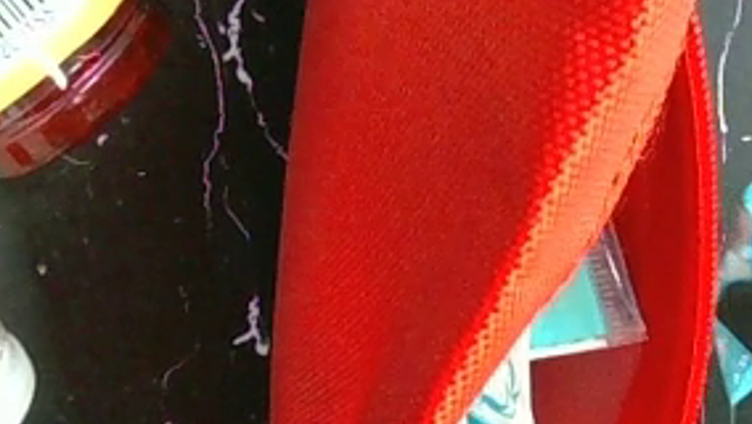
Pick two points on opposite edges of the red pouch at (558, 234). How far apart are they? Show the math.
True size ≈ 6.6 cm
Opposite edges: (286, 213), (717, 247)
Size in pixels = √((717 - 286)² + (247 - 213)²) = 432 px
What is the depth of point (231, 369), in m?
0.250
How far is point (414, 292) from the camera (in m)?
0.121
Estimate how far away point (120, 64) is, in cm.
16.0
